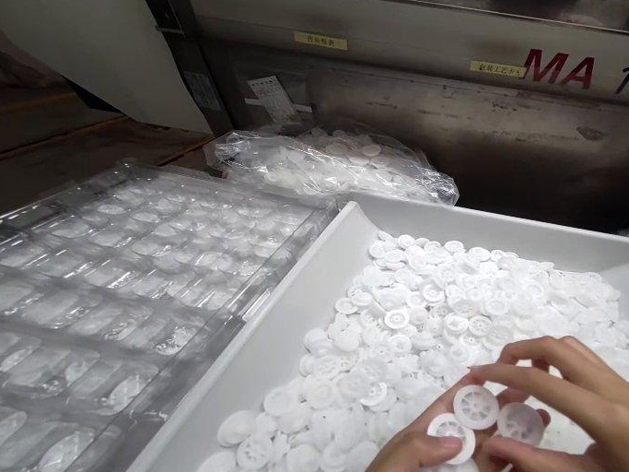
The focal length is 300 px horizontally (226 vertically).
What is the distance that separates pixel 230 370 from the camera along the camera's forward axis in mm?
289

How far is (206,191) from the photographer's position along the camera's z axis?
48.1cm

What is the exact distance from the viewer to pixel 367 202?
0.42 metres

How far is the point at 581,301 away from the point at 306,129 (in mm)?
549

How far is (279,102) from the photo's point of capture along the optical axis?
0.52 m

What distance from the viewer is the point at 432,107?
1.364 ft

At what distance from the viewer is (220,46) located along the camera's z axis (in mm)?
487

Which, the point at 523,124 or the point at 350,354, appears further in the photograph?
the point at 523,124

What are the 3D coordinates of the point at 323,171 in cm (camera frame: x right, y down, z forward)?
(1.4, -12.4, 44.7)

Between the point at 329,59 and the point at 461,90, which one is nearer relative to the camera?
the point at 461,90

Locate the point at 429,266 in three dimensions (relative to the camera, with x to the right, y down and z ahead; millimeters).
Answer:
(155, 57, 388)

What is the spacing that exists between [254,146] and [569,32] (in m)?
0.46

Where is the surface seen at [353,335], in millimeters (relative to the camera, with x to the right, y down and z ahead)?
(43, 142, 331)

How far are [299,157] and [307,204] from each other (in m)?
0.09

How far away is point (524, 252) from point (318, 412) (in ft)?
1.14

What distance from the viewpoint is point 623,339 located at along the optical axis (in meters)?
0.26

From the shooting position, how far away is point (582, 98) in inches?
11.90

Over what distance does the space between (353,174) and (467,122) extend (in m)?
0.22

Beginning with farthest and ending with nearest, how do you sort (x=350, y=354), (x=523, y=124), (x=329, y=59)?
(x=329, y=59) → (x=523, y=124) → (x=350, y=354)

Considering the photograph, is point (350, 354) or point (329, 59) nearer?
point (350, 354)

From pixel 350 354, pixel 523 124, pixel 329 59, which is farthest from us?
pixel 329 59

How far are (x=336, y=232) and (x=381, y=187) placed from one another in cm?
10.2

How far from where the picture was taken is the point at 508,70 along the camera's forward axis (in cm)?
31.9
